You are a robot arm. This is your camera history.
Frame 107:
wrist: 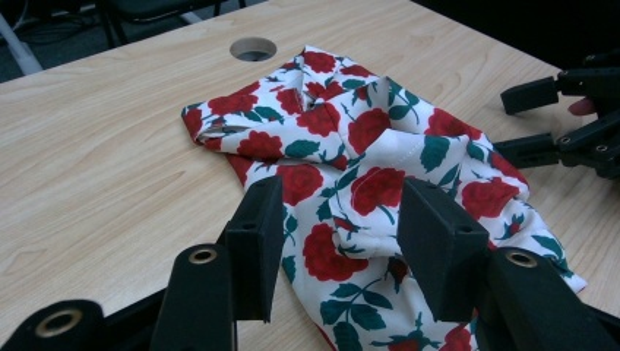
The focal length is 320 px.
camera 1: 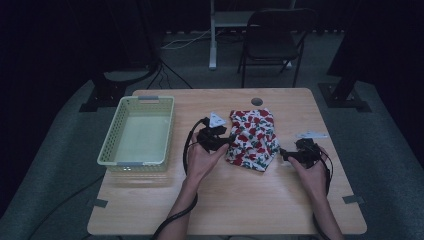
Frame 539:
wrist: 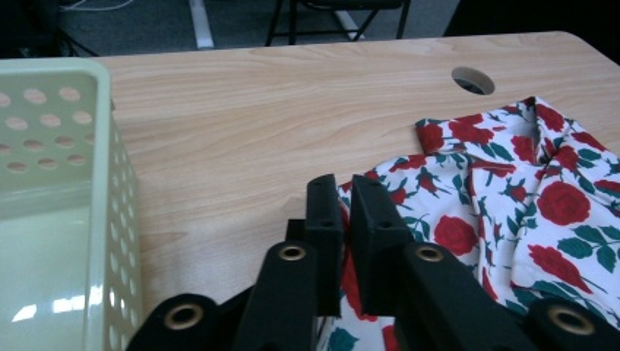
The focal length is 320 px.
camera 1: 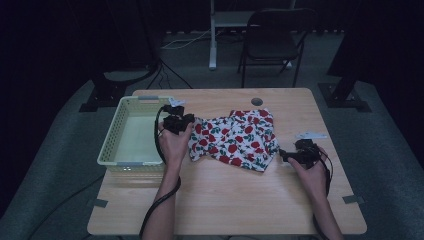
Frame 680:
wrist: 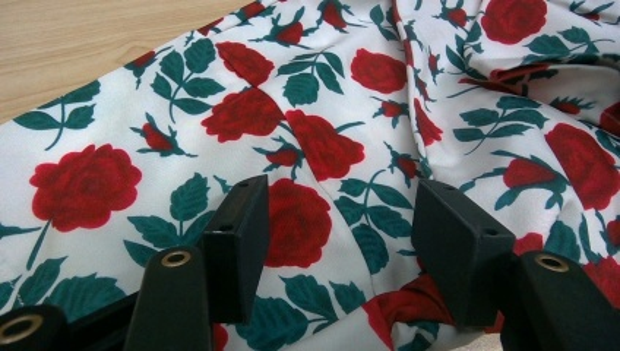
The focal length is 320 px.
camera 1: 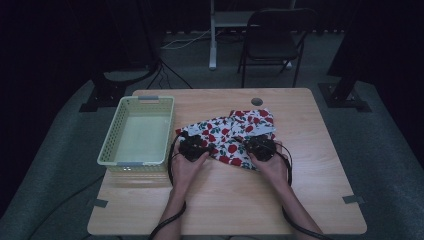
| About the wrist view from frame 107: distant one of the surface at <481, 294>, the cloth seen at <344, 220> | cloth seen at <344, 220> |
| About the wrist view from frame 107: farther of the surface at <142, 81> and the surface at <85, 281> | surface at <142, 81> |
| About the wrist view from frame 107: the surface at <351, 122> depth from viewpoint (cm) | 20.9 |
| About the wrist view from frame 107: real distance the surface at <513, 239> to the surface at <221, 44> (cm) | 31.8 |
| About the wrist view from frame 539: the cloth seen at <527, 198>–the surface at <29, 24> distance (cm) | 162.8 |
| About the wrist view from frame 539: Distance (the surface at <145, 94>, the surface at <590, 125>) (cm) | 44.1 |
